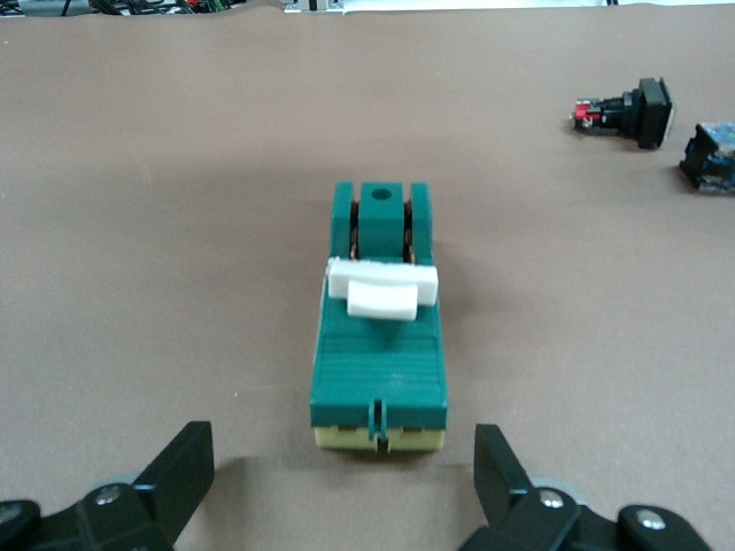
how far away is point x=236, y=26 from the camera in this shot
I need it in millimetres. 577
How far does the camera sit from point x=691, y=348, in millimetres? 186
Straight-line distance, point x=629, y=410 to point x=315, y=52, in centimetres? 47.4
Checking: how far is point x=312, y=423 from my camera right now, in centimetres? 14.3
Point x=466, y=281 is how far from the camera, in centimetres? 21.8
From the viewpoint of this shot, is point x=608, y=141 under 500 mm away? yes
